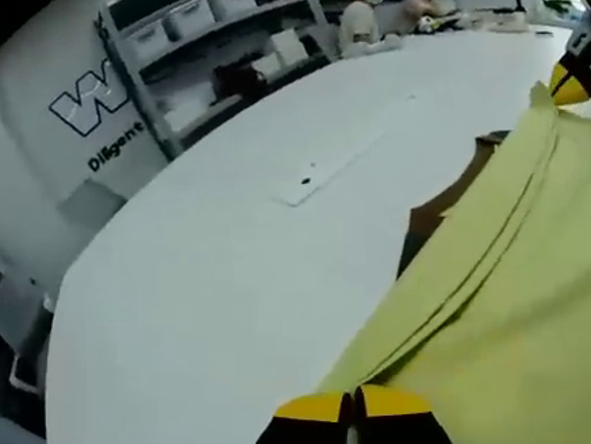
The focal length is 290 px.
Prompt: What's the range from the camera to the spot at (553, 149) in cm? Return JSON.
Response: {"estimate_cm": 16.3}

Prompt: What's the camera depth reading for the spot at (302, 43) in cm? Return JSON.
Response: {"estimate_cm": 206.6}

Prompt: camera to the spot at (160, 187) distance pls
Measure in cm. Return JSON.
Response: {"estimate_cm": 60.4}

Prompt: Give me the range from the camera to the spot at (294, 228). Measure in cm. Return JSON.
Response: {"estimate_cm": 24.3}

